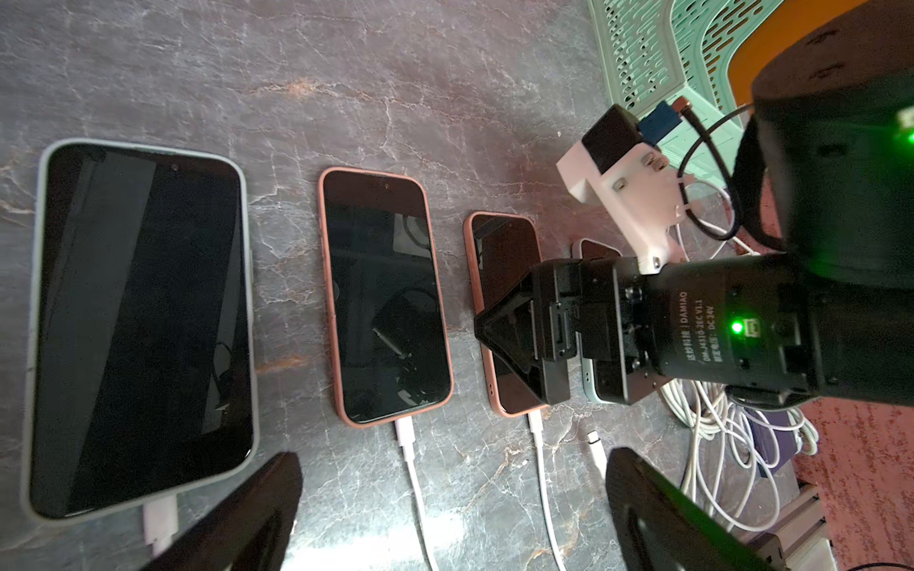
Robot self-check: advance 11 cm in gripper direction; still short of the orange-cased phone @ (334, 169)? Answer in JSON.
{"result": true}
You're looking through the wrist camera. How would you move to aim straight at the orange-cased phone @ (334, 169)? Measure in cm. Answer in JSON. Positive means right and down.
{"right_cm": -7.6, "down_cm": -5.6}
